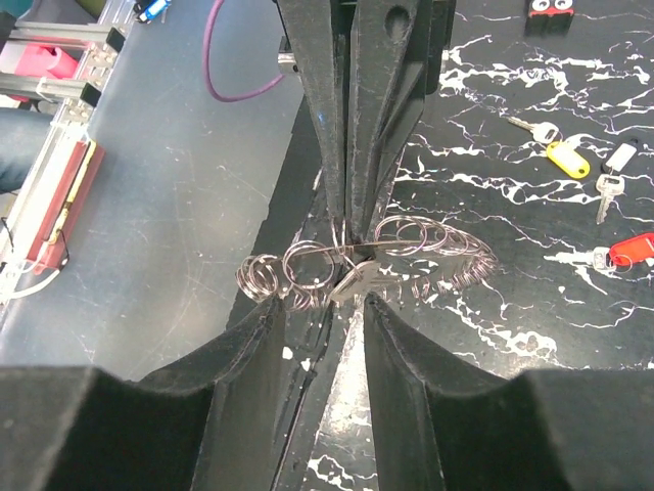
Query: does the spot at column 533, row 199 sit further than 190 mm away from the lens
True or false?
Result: true
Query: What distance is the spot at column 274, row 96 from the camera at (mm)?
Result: about 564 mm
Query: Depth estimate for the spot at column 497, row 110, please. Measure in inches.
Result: about 18.2 in
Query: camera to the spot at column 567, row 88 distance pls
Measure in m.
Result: about 0.444 m
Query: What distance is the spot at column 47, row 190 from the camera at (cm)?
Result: about 65.3 cm
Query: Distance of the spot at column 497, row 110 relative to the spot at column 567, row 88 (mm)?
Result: about 77 mm
